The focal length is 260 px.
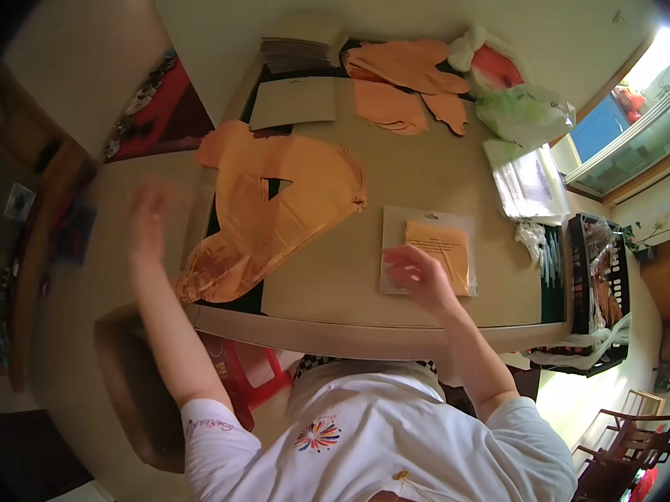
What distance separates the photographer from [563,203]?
46.7 centimetres

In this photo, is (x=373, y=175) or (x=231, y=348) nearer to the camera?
(x=373, y=175)

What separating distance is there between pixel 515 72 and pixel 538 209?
51.8cm

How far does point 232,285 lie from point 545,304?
68.2 centimetres

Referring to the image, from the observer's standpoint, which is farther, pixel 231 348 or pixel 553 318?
pixel 231 348

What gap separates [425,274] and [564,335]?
515mm

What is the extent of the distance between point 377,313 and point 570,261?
0.554 meters

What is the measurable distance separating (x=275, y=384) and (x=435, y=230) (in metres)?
0.839

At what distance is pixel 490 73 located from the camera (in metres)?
0.571

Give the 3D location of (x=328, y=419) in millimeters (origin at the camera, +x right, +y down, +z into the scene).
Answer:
(-11, 225, 291)

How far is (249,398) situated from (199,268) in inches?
19.40

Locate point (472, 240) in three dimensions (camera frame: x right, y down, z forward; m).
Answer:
(0.276, -0.022, 0.465)

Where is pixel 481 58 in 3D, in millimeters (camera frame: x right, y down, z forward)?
(469, -629, 557)

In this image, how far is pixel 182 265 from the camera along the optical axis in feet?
1.476

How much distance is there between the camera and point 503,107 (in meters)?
0.471

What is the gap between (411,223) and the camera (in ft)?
1.540

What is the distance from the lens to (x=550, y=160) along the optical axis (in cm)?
51.6

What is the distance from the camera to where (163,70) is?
1.482m

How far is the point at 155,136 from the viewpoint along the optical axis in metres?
1.371

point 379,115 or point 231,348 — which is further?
point 231,348

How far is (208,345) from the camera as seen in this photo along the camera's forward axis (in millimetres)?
599
